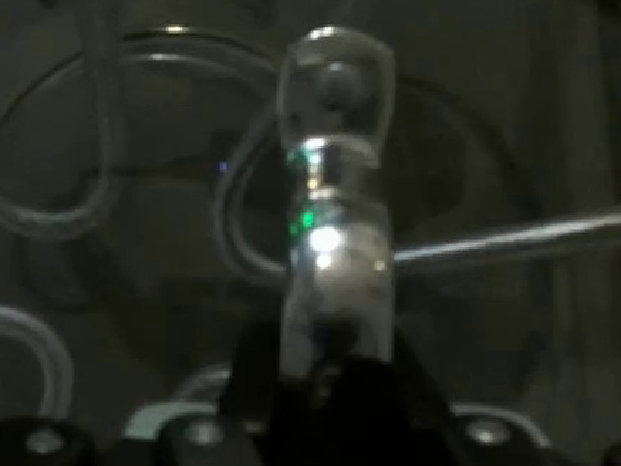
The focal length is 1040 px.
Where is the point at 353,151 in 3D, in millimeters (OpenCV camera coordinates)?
(6, -13, 176)

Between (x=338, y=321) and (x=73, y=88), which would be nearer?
(x=338, y=321)

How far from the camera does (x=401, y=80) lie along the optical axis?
0.245 meters

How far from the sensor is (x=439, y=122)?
0.812ft

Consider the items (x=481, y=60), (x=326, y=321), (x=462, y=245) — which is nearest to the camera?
(x=326, y=321)

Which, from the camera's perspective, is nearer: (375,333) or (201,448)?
(201,448)

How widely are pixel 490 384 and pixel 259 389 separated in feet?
0.368

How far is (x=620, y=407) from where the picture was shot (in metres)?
0.250

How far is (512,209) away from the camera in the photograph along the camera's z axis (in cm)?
25.1

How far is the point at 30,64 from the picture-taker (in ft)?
0.745

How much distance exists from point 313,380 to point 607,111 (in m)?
0.119

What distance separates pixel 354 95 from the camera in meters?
0.179

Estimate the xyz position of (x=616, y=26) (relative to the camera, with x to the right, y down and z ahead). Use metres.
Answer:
(0.062, -0.043, 0.237)

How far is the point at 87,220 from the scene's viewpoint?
0.758 ft

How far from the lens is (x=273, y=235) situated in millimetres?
229

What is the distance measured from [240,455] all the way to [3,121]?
0.135m

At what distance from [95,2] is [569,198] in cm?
11.4

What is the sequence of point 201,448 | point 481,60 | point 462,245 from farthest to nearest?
point 481,60
point 462,245
point 201,448

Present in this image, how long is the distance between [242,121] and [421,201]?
0.156ft

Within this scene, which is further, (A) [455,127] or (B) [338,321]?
(A) [455,127]

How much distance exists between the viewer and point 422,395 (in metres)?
0.149

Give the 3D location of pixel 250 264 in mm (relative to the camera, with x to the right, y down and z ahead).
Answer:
(-13, 7, 228)

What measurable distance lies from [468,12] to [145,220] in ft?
0.274
